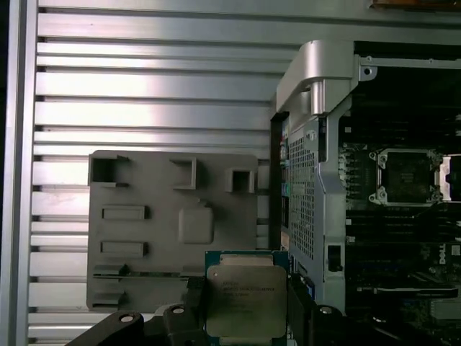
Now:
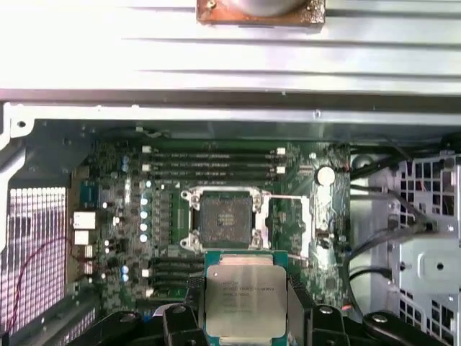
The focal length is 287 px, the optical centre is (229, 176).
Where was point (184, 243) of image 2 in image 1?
[372, 197]
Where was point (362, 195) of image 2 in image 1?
out of view
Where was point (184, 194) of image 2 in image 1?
[372, 155]
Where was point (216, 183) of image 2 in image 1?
[398, 146]
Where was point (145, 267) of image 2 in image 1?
hidden
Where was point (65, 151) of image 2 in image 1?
hidden
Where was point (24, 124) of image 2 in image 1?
[368, 71]
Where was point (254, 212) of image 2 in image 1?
[431, 171]
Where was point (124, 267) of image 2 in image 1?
hidden
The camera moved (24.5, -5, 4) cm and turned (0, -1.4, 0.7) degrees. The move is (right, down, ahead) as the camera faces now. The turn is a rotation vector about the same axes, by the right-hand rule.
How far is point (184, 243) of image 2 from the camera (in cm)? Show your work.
In image 1: (372, 197)
Lens distortion: small
Without the rotation = (372, 197) rotated by (0, 1.4, -0.7) degrees = (381, 195)
Shift in x = 381 - 184 = 197 px
Pixels from centre = 381 - 229 = 152 px
Depth = (focal length * move right - pixels from centre * move ahead) / shift = (287 * 24.5 - 152 * 4) / 197 = (7031.5 - 608) / 197 = 6423.5 / 197 = 32.6 cm
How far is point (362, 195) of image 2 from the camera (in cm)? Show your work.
In image 1: out of view, so can't triangulate
Estimated depth ≈ 34.5 cm
